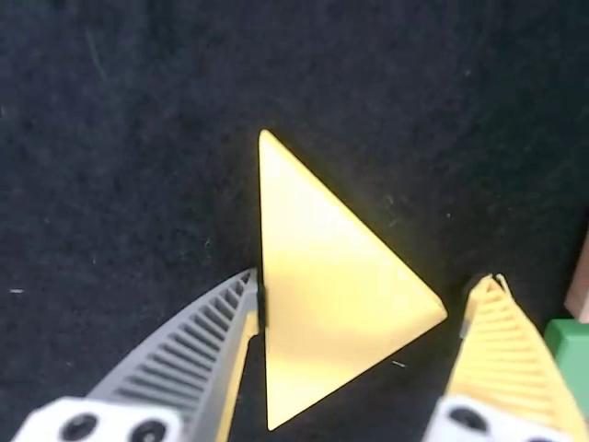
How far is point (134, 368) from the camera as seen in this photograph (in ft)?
0.281

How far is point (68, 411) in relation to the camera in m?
0.072

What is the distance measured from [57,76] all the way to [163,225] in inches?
1.70

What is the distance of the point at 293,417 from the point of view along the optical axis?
150 millimetres

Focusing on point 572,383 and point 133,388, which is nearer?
point 133,388

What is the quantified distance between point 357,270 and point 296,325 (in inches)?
1.02

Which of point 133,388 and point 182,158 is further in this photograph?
point 182,158

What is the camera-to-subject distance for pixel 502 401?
81 mm

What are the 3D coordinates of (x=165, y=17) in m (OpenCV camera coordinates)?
(-0.028, -0.045, 0.091)

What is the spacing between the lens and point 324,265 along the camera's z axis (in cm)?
11.5

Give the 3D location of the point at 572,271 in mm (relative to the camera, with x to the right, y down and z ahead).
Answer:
(81, 14, 121)

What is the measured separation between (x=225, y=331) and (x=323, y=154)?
5.0cm

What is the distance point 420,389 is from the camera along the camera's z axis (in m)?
0.143

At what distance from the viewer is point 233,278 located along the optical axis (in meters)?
0.117

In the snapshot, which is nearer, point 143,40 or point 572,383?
point 143,40

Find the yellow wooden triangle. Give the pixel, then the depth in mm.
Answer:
(317, 303), 120 mm

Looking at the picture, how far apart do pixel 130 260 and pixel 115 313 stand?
2.1 centimetres

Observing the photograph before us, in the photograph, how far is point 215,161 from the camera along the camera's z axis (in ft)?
0.348
